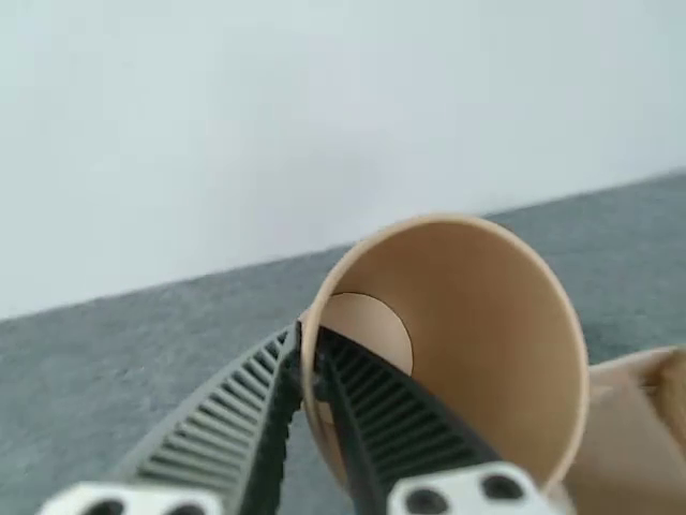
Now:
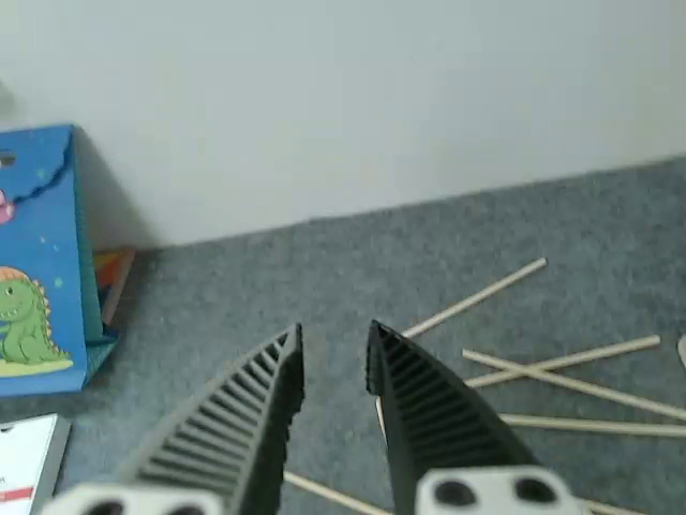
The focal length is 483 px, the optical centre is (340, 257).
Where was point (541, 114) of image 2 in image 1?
[273, 188]
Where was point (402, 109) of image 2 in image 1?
[63, 177]
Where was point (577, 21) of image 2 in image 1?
[304, 79]
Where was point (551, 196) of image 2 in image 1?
[294, 285]
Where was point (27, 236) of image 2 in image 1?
out of view
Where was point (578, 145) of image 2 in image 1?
[321, 223]
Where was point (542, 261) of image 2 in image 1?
hidden
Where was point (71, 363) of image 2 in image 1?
out of view
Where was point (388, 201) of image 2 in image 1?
[71, 296]
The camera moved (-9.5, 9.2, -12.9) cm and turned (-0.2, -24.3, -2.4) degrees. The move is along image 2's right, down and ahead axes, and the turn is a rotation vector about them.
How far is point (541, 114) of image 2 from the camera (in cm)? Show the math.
Same point in image 1: (273, 188)
Lens distortion: small
Without the rotation = (273, 188) rotated by (0.2, 24.3, 2.4) degrees = (485, 186)
Shift in y = 186 - 114 = 72 px
Pixels from centre = 186 - 257 = -71 px
Depth = (focal length * move down - pixels from centre * move ahead) / shift = (483 * 9.2 - (-71) * (-12.9)) / 72 = (4443.6 - 915.9) / 72 = 3527.7 / 72 = 49.0 cm
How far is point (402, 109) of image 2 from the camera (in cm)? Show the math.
Same point in image 1: (63, 177)
Lens distortion: small
Without the rotation = (63, 177) rotated by (0.2, 24.3, 2.4) degrees = (296, 179)
Shift in x = 296 - 402 = -106 px
Pixels from centre = 296 - 340 = -44 px
Depth = (focal length * move right - pixels from centre * move ahead) / shift = (483 * (-9.5) - (-44) * (-12.9)) / (-106) = (-4588.5 - 567.6) / (-106) = -5156.1 / (-106) = 48.6 cm
